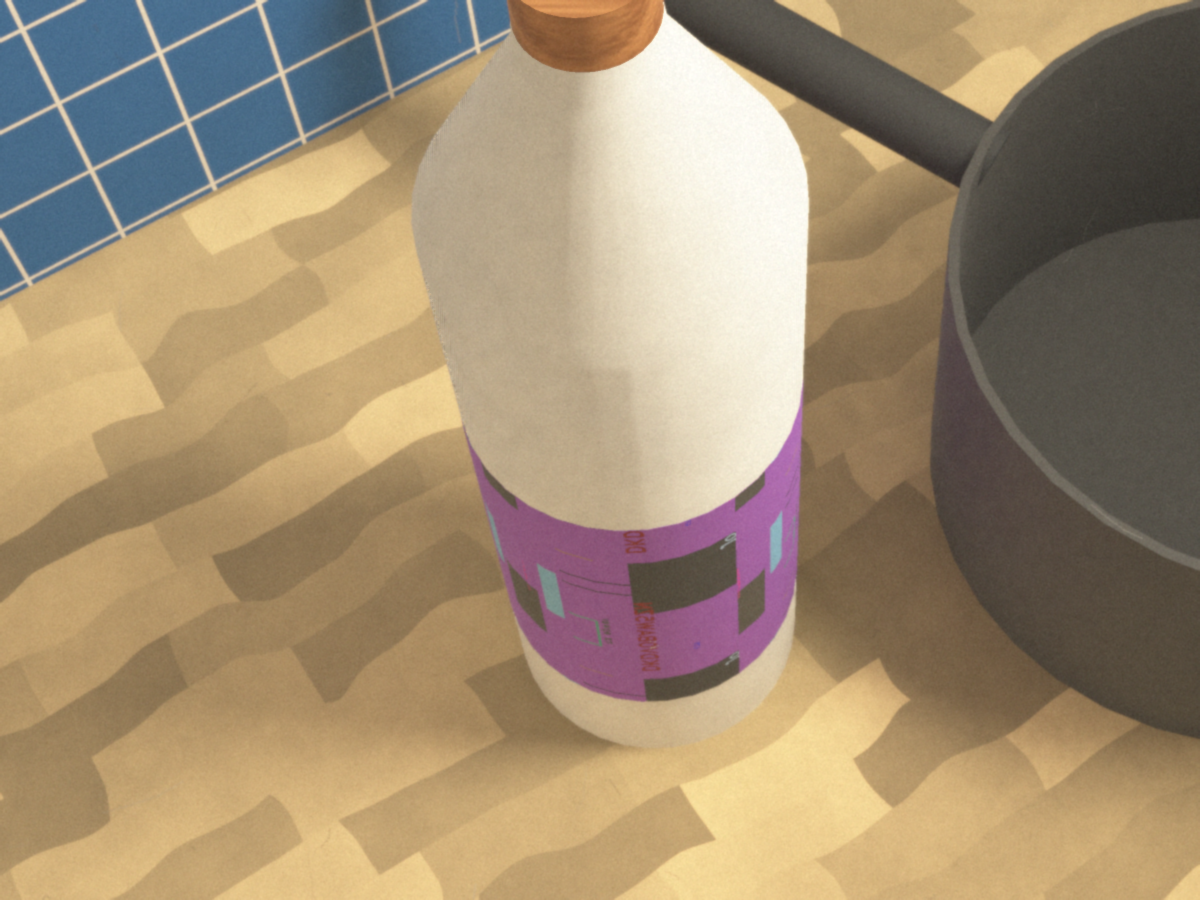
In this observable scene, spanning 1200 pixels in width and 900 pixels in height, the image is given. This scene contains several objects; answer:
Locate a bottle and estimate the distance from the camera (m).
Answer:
[627, 359], 0.429 m

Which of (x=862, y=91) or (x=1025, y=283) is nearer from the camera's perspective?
(x=862, y=91)

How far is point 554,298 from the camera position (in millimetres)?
422

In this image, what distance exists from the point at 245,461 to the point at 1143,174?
0.317 metres

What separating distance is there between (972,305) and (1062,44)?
0.456 ft

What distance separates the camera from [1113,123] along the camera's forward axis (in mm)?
650

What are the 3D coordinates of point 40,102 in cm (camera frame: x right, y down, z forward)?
(-18.3, -11.4, 66.7)

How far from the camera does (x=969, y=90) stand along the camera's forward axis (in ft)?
2.445

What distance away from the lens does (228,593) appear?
670 millimetres

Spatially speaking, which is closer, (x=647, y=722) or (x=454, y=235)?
(x=454, y=235)

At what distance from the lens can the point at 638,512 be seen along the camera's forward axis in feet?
1.607

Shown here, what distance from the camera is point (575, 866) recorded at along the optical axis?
619 mm

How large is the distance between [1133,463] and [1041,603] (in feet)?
0.281

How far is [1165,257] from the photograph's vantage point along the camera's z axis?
0.701m

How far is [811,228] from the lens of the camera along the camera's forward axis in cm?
72.2

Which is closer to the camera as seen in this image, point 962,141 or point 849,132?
point 962,141

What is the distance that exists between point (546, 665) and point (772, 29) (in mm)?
201

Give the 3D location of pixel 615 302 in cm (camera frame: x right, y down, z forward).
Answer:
(0.3, -3.0, 42.1)
